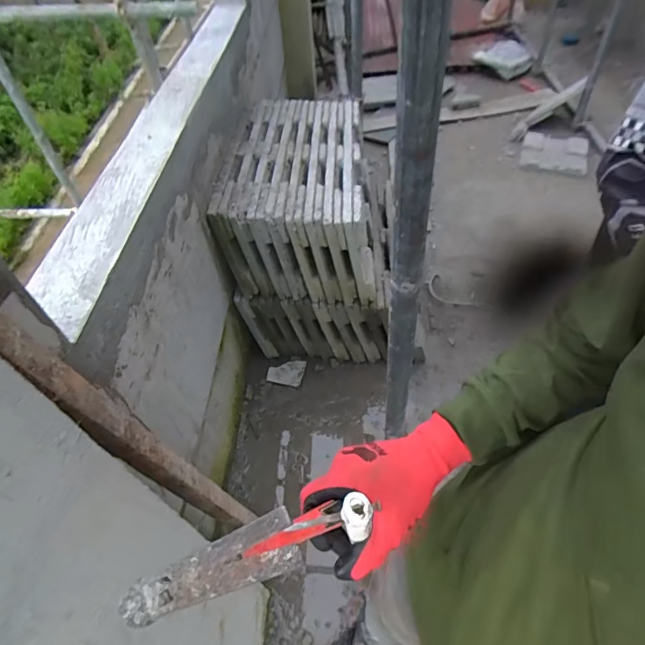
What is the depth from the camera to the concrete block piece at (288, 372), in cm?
170.1
